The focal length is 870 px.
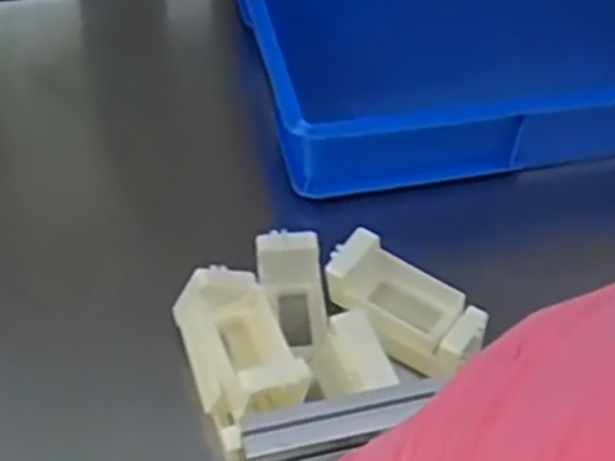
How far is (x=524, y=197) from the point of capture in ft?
2.906

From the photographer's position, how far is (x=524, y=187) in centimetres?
87.8

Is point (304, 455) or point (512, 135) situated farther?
point (512, 135)

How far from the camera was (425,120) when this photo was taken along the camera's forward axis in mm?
776

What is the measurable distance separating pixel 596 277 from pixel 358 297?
1.196 ft

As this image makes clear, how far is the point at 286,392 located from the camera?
0.602m

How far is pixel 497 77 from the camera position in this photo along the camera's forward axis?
129.7 cm

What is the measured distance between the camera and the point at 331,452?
0.528 m

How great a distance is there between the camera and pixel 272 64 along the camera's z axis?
83.4 centimetres

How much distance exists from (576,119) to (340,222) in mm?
246

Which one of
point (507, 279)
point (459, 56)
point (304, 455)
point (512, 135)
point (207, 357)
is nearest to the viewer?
point (304, 455)

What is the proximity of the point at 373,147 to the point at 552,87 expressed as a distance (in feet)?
1.884

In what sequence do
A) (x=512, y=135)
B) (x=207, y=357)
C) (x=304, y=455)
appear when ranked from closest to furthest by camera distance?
(x=304, y=455) → (x=207, y=357) → (x=512, y=135)

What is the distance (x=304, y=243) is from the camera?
743 millimetres

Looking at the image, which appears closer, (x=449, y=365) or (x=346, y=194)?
(x=449, y=365)

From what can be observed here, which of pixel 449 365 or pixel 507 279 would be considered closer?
pixel 449 365

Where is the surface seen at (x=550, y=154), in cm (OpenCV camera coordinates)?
(24.1, -7.5, 85.1)

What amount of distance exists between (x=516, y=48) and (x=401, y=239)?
493 millimetres

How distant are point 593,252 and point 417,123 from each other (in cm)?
30.2

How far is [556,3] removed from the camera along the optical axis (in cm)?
118.4

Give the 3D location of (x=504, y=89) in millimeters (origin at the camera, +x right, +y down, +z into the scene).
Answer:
(300, -212, 1321)

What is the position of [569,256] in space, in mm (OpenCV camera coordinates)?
(289, 28, 936)

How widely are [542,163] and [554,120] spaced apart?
0.064m
